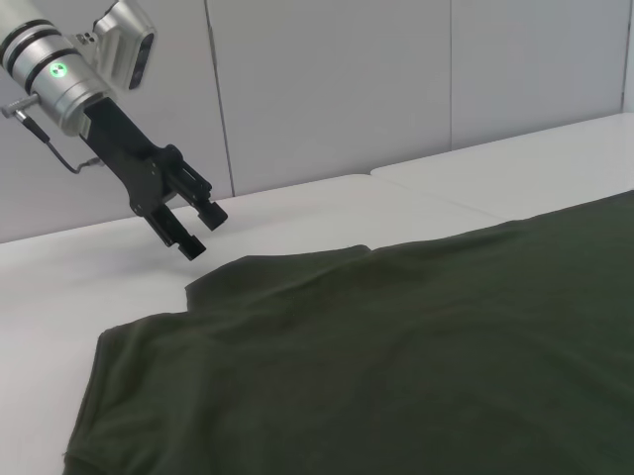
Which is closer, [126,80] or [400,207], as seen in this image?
[126,80]

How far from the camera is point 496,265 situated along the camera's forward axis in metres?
0.527

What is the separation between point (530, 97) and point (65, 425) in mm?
925

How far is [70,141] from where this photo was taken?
2.442 feet

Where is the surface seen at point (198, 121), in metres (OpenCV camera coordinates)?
(-0.167, -0.158, 0.808)

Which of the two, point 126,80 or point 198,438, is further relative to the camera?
point 126,80

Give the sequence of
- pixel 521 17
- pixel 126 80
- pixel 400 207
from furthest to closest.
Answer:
pixel 521 17
pixel 400 207
pixel 126 80

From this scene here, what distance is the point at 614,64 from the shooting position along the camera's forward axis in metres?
1.111

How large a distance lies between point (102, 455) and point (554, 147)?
81.7cm

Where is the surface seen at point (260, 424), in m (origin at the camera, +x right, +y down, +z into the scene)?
(-0.036, 0.106, 0.344)

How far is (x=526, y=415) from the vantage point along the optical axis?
0.333m

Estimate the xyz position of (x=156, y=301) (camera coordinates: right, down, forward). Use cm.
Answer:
(-15.0, 5.6, 54.2)

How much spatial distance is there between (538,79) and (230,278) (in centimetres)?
74.4

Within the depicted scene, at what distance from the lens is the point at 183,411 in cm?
35.7

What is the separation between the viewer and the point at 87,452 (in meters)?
0.335

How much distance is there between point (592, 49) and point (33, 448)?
42.33 inches

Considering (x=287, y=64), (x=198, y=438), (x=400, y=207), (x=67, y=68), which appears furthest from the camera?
(x=287, y=64)

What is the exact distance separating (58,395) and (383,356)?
0.726 feet

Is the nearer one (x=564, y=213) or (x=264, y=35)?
(x=564, y=213)

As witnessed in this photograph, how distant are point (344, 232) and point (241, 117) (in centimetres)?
26.7

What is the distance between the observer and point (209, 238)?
688mm

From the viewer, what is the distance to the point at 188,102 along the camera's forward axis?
0.796m

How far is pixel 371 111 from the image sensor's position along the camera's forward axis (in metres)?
0.921
